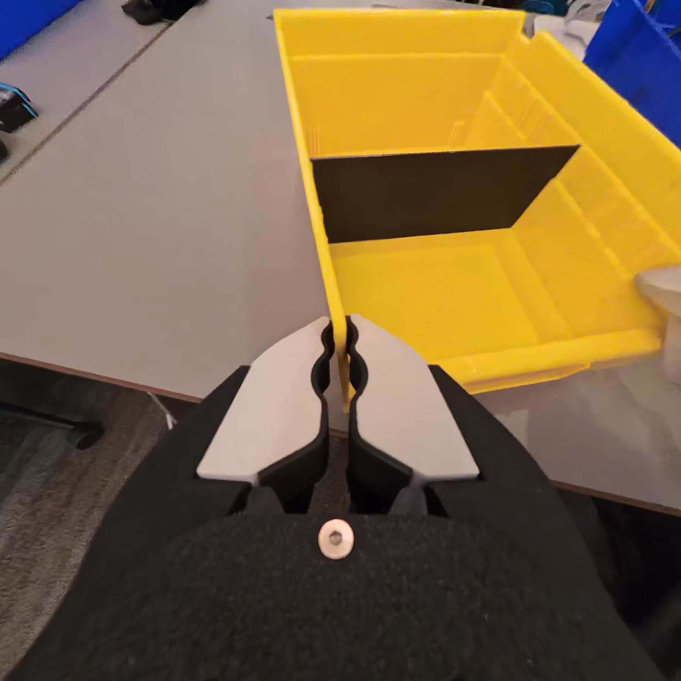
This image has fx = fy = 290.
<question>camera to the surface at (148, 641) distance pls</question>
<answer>approximately 39 mm</answer>
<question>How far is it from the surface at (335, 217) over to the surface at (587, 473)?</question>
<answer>approximately 249 mm</answer>
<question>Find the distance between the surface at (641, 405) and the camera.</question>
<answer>approximately 207 mm</answer>
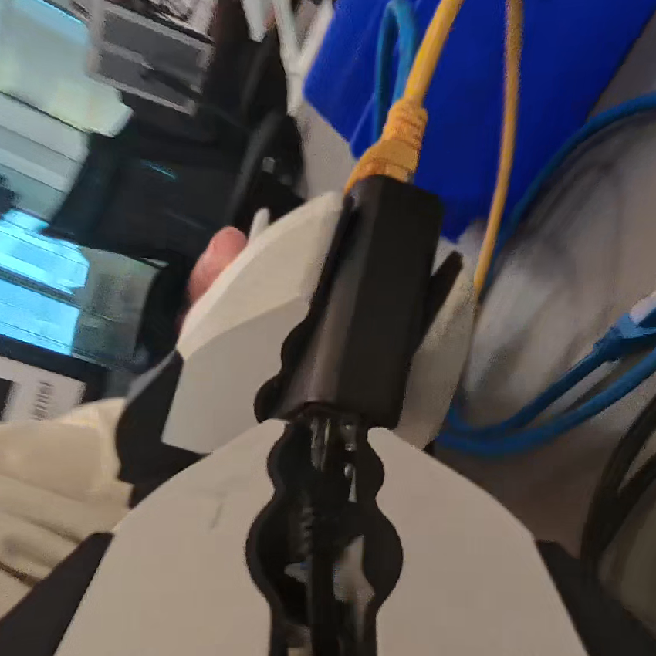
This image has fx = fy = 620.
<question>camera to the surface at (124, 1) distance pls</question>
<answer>approximately 2292 mm</answer>
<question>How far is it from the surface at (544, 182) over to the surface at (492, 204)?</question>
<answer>approximately 29 mm</answer>
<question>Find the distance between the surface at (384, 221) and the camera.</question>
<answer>approximately 144 mm</answer>
